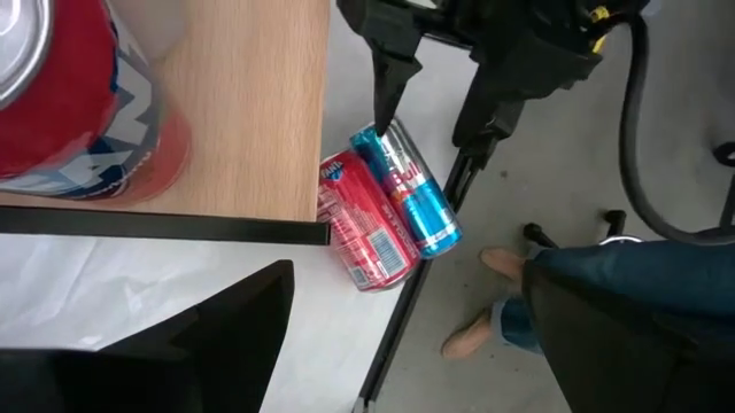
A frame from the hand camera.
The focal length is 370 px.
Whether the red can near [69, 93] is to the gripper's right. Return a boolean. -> false
